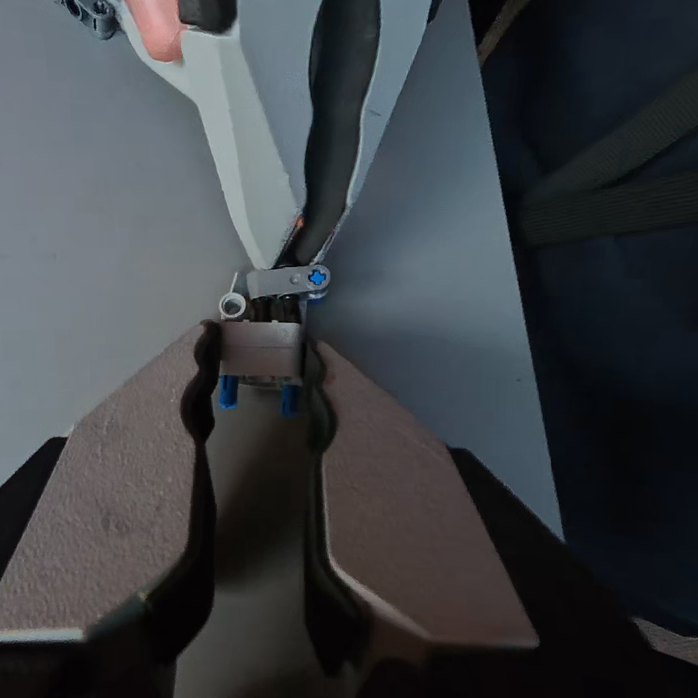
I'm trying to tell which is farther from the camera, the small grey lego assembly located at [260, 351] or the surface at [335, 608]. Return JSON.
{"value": "small grey lego assembly located at [260, 351]"}

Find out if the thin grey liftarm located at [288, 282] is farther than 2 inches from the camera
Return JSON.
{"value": true}

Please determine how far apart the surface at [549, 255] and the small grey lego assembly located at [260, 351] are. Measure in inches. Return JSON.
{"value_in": 6.4}

